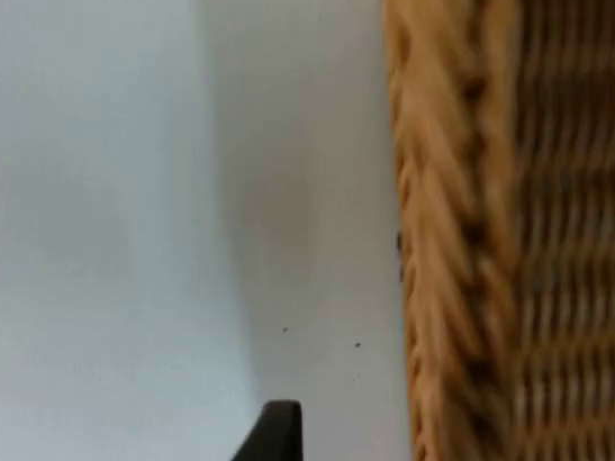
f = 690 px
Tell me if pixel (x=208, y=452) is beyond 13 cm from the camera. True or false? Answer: True.
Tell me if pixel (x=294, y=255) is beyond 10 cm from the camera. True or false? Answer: True.
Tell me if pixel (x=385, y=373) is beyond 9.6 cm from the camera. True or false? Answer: True.
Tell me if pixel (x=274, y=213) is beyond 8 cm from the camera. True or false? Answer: True.
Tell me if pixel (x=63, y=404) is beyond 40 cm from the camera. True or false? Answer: False.
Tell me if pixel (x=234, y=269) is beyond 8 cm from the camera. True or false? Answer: True.
